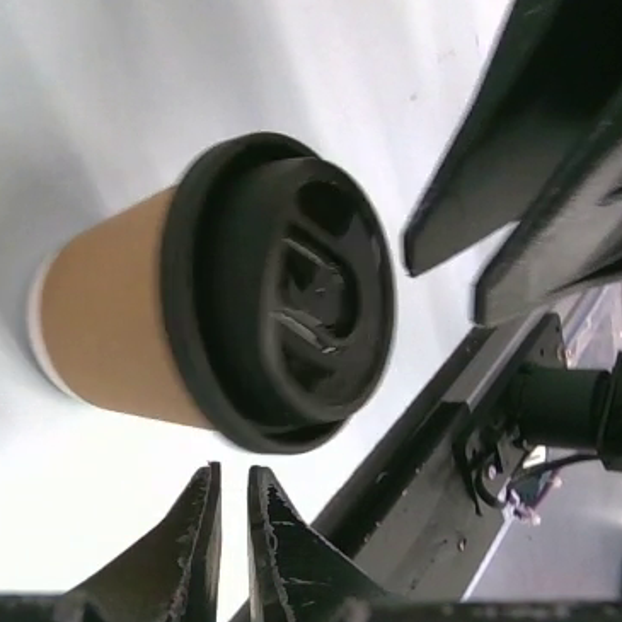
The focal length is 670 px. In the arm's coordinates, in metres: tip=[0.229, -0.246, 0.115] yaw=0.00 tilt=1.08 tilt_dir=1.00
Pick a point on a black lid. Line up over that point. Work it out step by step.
Black lid: pixel (276, 271)
Spot straight below the gripper: (2, 447)
Gap right in the image ≈ 0.014 m
Gap up in the image ≈ 0.049 m
Image right, in the arm's axes = (cos(yaw), sin(yaw)) = (cos(0.00), sin(0.00)) = (1.000, 0.000)
Image up, in the arm's axes = (-sin(yaw), cos(yaw)) = (0.000, 1.000)
Move = gap right × image right + gap up × image up = 0.014 × (1.000, 0.000) + 0.049 × (0.000, 1.000) = (0.014, 0.049) m
New position = tip + move = (0.229, -0.246) + (0.014, 0.049) = (0.243, -0.197) m
Length of the move = √(0.014² + 0.049²) = 0.051 m
Lined up to begin with (within 0.02 m)? 0.051 ≥ 0.02, so no
